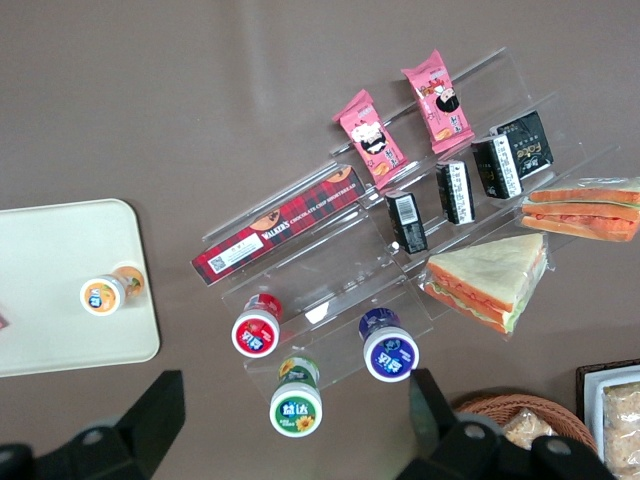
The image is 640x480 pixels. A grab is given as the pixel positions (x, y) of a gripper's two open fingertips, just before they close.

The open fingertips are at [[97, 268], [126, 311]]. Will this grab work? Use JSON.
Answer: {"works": true}

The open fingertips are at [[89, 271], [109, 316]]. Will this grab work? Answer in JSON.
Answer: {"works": true}

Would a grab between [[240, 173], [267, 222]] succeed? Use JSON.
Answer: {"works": false, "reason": "finger_hits_object"}

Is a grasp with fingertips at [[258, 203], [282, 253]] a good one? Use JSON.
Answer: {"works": true}

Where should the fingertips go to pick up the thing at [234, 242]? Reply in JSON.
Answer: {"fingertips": [[266, 202], [292, 244]]}

